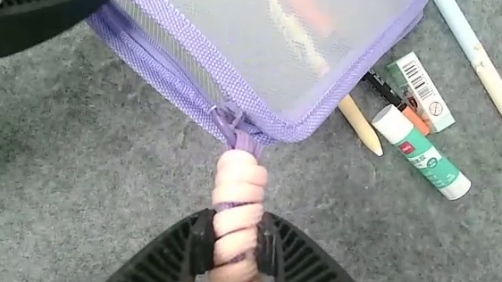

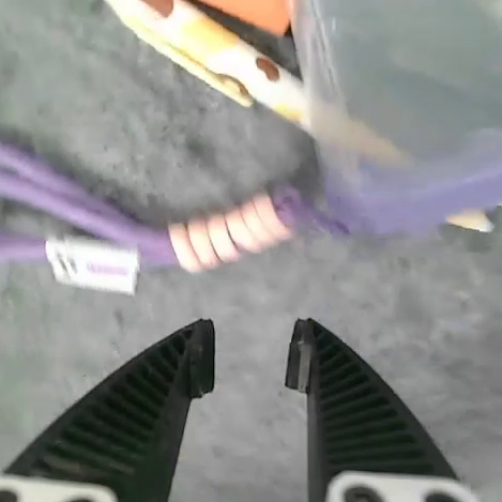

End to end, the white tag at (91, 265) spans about 3.2 cm.
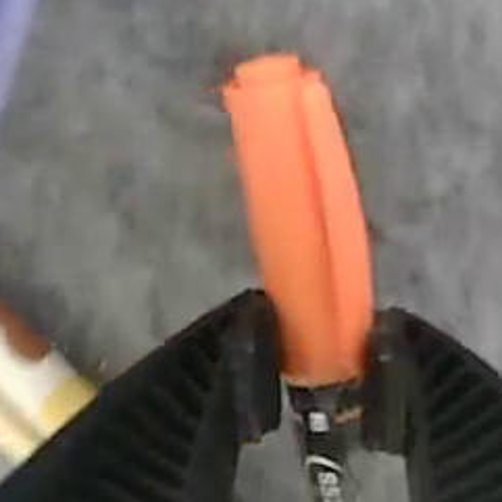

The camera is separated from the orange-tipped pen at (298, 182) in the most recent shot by 11.7 cm.
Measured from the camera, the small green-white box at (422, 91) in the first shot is 28.4 cm away.
